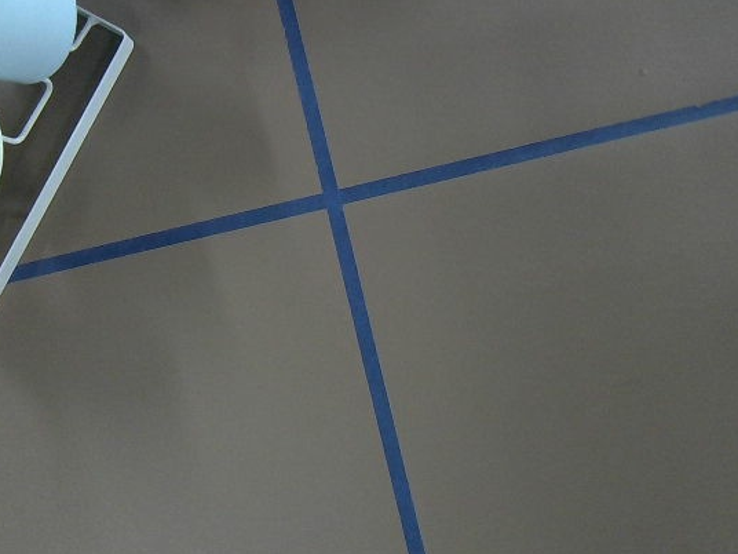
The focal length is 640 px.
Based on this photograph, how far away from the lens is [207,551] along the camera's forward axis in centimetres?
39.3

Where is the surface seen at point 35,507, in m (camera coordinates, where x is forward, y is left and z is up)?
(0.391, 0.208, -0.144)

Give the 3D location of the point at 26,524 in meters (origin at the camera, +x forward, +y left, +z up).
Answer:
(0.391, 0.213, -0.154)

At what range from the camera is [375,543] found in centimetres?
39.5

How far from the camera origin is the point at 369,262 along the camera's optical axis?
0.400 metres

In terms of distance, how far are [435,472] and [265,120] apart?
9.57 inches

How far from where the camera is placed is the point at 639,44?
0.406 metres

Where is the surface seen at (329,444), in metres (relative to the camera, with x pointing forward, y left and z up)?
(0.396, 0.024, -0.104)

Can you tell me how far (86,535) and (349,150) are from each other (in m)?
0.290

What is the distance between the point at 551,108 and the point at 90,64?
289mm

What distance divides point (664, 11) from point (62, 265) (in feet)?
1.341

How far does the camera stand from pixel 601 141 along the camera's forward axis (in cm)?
40.4

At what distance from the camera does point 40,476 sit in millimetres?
392

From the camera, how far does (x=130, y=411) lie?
15.51 inches

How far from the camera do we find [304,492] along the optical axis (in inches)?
15.56

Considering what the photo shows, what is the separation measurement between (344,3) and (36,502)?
0.367 metres

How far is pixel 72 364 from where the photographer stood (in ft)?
1.292

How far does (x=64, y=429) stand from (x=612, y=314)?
348 mm
